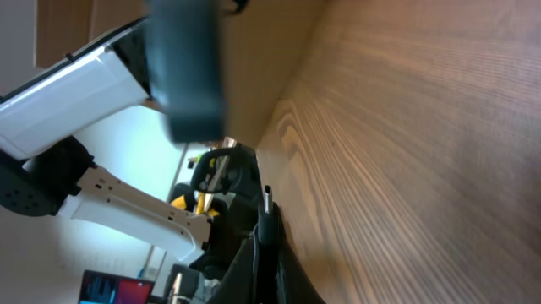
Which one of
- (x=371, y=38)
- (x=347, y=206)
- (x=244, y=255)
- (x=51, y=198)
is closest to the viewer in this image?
(x=244, y=255)

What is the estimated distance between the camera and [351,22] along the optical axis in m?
0.566

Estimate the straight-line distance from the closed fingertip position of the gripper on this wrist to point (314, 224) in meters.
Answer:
0.374

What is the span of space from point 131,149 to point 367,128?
2305 mm

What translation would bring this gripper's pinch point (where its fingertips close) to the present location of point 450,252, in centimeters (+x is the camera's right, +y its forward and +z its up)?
(15.6, 13.7, -5.2)

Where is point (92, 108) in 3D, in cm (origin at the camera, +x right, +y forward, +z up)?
(-16.6, 25.7, 4.1)

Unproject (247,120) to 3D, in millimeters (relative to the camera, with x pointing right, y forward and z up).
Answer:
(-69, 919, 104)

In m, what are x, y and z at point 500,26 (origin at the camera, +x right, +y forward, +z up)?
(0.218, 0.256, 0.118)

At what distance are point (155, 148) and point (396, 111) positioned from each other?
2288mm

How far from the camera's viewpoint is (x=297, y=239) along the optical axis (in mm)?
491

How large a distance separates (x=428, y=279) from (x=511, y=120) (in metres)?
0.151

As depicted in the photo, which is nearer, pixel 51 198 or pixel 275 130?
pixel 51 198

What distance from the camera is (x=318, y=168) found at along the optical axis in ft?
1.636

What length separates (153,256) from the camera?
8.876 feet

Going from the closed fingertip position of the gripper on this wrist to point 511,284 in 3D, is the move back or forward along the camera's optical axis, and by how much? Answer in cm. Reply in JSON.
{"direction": "forward", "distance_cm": 9.2}

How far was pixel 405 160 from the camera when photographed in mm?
311

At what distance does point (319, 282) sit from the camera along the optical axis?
38.9cm

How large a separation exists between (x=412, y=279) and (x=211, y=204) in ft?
6.713

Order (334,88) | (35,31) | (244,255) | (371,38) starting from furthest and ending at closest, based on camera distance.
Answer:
1. (35,31)
2. (334,88)
3. (371,38)
4. (244,255)

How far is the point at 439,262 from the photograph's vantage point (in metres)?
0.237

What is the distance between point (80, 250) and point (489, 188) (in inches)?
124.59

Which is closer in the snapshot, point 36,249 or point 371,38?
point 371,38

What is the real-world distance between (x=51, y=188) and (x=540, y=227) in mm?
449

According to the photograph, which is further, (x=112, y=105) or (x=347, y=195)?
(x=347, y=195)

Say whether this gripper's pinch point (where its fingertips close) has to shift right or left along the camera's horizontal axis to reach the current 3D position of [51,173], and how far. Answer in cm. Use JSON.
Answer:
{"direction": "left", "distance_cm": 25.3}

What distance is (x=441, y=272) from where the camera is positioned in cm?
23.2

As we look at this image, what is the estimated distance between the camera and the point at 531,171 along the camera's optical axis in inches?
7.73
